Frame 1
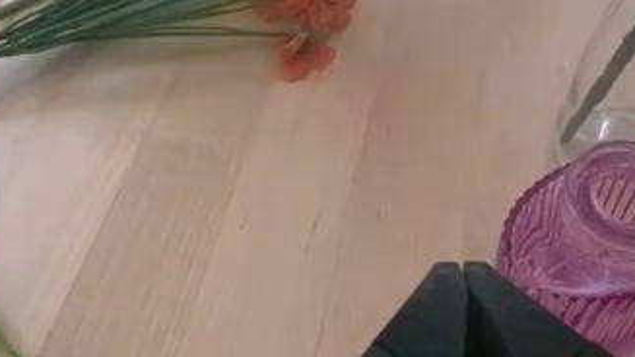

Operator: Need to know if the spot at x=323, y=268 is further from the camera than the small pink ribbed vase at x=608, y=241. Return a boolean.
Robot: True
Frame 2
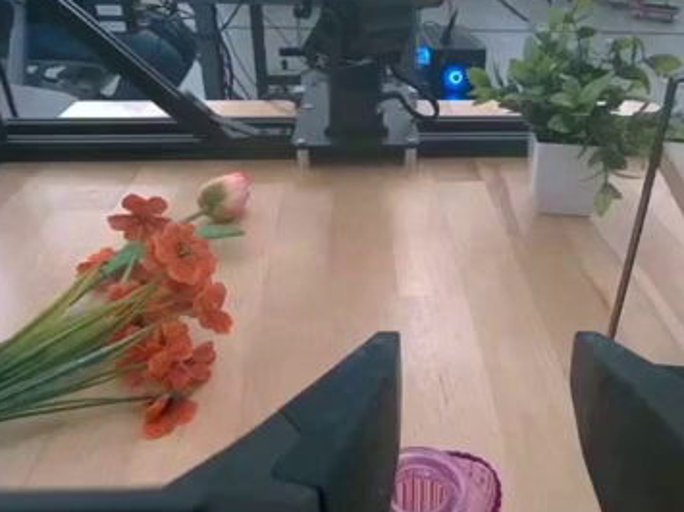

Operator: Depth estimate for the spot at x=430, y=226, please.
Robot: 20.4 inches
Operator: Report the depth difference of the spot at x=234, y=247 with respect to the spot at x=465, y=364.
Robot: 5.1 inches
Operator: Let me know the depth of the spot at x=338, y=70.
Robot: 23.9 inches
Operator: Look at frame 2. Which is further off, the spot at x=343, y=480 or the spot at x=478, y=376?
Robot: The spot at x=478, y=376
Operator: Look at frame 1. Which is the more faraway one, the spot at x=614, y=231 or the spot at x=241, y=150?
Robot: The spot at x=241, y=150
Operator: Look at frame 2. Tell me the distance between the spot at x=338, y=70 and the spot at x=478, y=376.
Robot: 14.1 inches
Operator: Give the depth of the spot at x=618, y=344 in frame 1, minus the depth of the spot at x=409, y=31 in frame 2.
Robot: -16.3 inches
